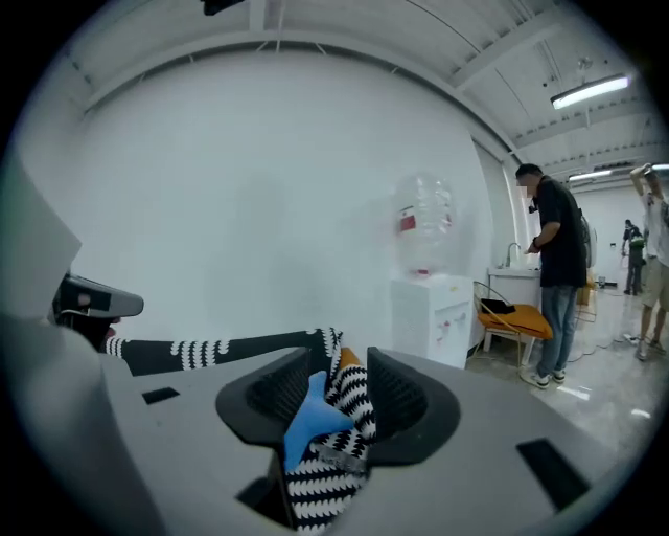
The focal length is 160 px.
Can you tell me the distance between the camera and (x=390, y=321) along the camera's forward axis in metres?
0.876

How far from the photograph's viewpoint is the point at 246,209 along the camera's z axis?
64.4 centimetres

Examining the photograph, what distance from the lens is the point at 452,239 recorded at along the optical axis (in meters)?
0.659

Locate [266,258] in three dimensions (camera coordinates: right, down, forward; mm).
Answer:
(-335, -53, 677)

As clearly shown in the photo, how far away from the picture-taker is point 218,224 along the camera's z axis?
23.94 inches

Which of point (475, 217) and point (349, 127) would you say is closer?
point (349, 127)

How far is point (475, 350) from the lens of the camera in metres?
1.217

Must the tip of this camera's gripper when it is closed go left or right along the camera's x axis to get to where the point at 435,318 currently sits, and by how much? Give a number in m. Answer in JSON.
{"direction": "right", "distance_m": 0.416}

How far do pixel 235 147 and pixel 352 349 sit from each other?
4.073 ft

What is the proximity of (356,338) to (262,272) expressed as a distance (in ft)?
1.923

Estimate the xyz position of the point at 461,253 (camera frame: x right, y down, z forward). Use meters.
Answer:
(0.951, -0.125, 1.056)

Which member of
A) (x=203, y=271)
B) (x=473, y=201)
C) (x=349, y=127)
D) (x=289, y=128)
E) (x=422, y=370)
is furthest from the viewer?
(x=473, y=201)

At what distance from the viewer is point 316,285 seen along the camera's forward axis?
2.452 feet

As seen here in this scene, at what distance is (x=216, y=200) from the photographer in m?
0.599

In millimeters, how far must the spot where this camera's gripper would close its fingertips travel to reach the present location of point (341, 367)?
652

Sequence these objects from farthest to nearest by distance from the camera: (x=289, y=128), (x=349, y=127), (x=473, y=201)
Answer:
(x=473, y=201) → (x=349, y=127) → (x=289, y=128)

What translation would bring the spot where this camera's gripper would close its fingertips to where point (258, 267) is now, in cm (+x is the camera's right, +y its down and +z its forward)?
(-36.0, -6.4, 56.2)

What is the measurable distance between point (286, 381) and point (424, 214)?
784mm

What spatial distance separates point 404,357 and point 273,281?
2.268 ft

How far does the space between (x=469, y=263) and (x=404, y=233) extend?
83.7 cm

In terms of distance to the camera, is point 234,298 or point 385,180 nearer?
point 234,298

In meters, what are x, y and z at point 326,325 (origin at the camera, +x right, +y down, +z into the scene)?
(-0.066, 0.276, 0.764)

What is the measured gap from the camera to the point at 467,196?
1.108 metres

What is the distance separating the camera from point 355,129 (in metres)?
0.792

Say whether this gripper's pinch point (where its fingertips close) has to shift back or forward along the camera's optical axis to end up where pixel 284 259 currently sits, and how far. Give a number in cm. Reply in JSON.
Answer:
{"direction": "forward", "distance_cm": 59.6}

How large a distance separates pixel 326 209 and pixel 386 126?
0.812 metres

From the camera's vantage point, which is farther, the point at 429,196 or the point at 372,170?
the point at 372,170
